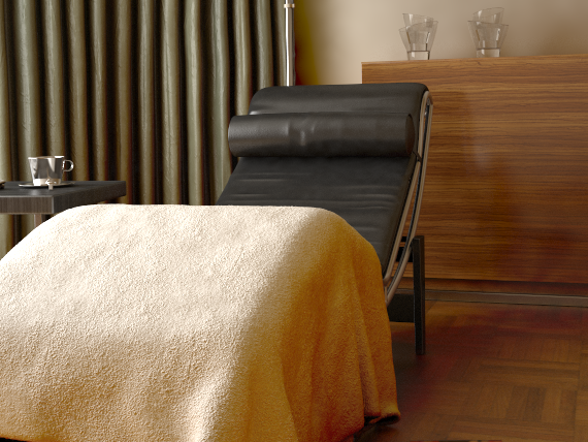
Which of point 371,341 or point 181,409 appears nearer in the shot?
point 181,409

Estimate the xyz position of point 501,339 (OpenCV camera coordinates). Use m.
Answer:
(0.64, 0.36, 2.84)

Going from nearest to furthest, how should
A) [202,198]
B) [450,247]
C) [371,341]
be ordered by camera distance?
[371,341], [450,247], [202,198]

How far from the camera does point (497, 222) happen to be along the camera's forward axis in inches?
131

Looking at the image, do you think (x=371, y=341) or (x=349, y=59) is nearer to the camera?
(x=371, y=341)

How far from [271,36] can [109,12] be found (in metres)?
0.66

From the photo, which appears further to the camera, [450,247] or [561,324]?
[450,247]

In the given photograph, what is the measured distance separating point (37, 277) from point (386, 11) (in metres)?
2.50

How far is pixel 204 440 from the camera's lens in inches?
52.9

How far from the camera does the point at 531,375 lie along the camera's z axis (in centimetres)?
245

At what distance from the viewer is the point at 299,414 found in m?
1.58

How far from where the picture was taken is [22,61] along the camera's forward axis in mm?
3247

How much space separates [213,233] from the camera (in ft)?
5.63

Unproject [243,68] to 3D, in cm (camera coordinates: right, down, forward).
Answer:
(-20, -61, 363)

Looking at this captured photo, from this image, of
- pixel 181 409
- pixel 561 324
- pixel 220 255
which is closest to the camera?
pixel 181 409

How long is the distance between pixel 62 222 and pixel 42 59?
1.65 m

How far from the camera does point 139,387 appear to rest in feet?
4.70

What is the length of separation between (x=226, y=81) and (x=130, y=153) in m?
0.47

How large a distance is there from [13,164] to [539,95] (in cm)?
191

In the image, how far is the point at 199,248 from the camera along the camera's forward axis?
168 cm

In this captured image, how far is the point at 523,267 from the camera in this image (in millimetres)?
3309

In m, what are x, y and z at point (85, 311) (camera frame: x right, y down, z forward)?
(-0.35, 0.15, 1.54)

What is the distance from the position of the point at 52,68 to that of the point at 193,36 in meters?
0.57
